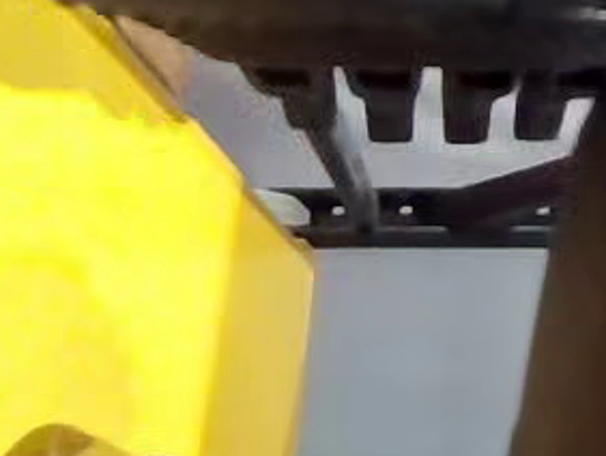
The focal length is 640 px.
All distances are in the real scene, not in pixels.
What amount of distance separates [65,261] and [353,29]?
0.200m

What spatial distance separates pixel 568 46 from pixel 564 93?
3.6 centimetres

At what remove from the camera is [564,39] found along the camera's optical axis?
0.195 ft

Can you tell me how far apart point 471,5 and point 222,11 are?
0.076ft

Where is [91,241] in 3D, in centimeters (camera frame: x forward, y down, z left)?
(25.6, 0.5, 7.5)

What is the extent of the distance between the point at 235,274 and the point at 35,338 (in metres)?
0.167

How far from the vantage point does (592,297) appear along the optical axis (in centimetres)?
6.1

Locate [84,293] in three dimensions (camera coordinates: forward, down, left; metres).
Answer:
(0.251, 0.023, 0.075)

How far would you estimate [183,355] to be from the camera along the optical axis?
0.326 metres

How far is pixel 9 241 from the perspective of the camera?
216 millimetres

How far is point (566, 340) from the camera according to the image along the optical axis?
6.7 centimetres

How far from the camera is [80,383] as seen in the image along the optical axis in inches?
9.77

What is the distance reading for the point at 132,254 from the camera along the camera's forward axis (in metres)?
0.282

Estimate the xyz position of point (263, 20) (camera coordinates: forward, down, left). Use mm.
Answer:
(62, -20, 4)

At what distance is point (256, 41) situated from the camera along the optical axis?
0.240 feet

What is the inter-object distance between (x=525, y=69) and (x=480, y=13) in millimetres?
27

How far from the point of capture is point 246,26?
0.214 feet
